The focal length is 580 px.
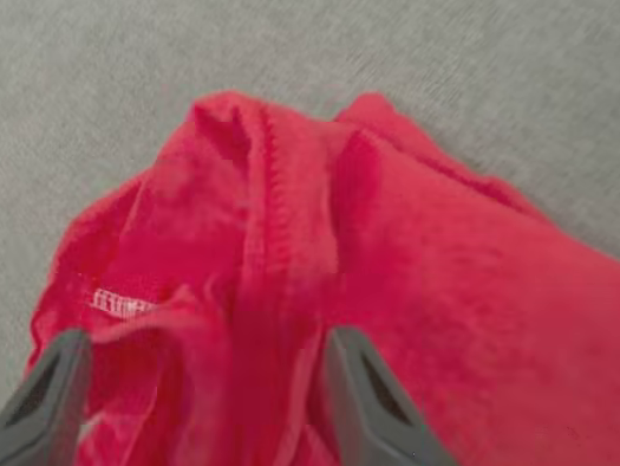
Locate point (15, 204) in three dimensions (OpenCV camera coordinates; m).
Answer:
(-0.122, -0.012, 0.226)

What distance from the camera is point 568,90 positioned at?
0.18 meters

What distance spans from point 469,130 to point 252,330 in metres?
0.10

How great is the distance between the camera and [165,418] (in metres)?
0.12

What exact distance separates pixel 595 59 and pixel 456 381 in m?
0.10

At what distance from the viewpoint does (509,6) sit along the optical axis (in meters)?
0.19

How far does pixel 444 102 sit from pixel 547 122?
0.03 m

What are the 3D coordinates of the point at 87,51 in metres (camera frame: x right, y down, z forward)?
(-0.093, -0.077, 0.235)

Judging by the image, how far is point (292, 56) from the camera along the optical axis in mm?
205

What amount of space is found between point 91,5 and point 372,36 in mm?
127

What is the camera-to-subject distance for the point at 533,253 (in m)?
0.13

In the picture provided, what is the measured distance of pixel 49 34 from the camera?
246 mm

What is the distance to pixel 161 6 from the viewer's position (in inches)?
9.04

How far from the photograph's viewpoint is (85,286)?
14.2cm

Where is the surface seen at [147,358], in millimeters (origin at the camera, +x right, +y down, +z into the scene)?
(-34, 26, 117)

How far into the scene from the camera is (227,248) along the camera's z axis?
131 mm

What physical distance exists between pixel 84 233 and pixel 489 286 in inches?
3.76

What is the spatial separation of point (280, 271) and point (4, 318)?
0.15 m
